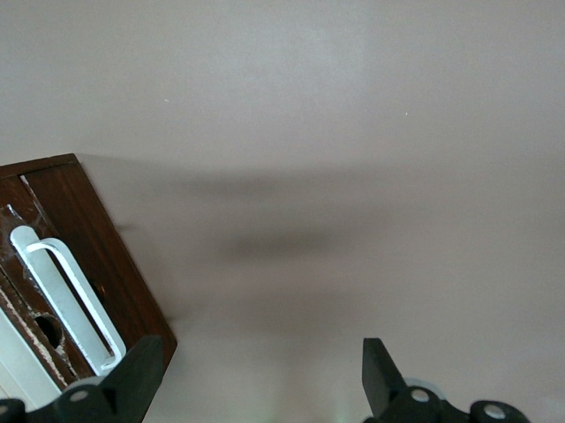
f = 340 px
From this vantage point, how far off is the spot at (243,53) in metres? No need to be exact.
0.45
For this image, is the spot at (8,239) less than 0.15 meters away from the camera?
no
Please tell me the depth of the spot at (544,346) as seen from the camera. Answer in metres. No need to be exact.
0.59
For this image, determine the depth of the spot at (460,330). Answer in metres. No need to be exact.
0.58
How much distance separates the camera from the spot at (60,96) in metres? No need to be exact.
0.47
